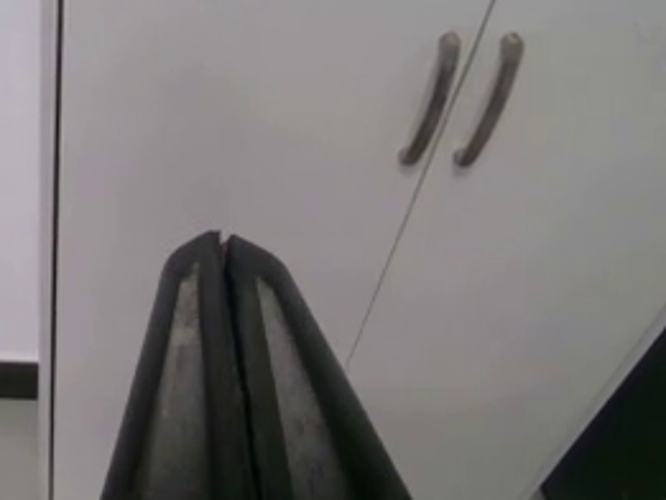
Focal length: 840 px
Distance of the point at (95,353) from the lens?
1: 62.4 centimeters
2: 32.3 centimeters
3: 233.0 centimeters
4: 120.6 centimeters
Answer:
1
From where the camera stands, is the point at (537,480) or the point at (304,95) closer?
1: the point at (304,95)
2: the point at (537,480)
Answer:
1
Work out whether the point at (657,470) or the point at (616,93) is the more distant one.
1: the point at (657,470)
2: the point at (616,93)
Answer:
1
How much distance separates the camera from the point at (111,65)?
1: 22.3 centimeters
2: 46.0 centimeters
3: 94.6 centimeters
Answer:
2
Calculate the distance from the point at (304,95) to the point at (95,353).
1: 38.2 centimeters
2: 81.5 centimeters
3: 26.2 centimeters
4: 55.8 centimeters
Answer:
3
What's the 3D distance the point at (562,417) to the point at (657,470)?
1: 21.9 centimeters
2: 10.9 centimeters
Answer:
1
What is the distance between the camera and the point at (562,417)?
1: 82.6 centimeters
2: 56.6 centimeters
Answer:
1
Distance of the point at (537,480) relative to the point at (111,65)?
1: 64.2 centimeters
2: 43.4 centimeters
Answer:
1
